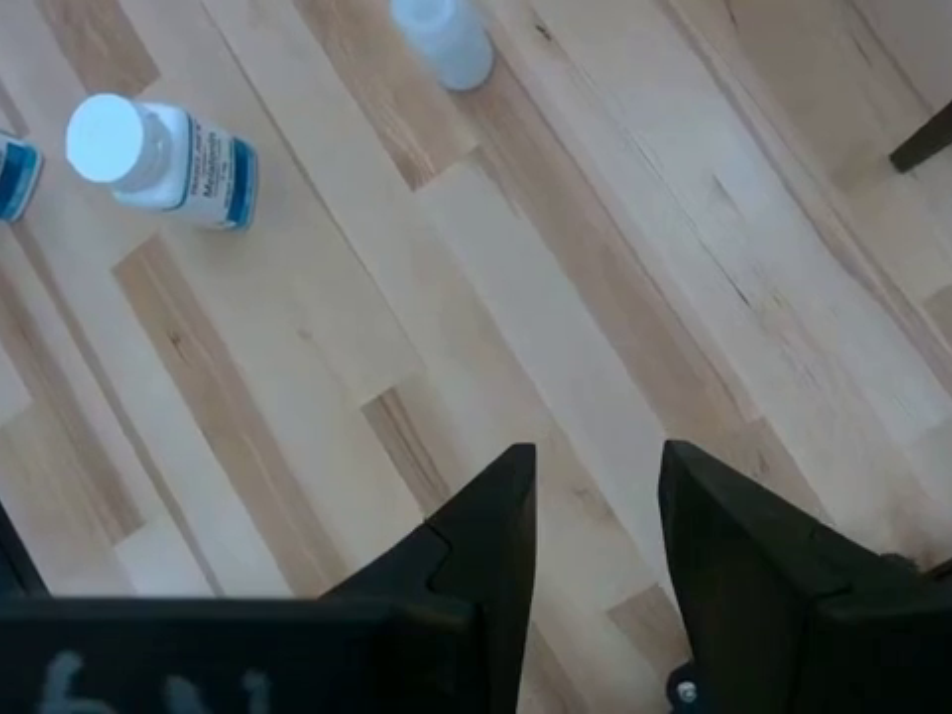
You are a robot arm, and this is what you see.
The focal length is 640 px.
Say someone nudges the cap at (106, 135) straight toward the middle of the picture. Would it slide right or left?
right

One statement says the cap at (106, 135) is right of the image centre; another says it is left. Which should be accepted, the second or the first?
the second

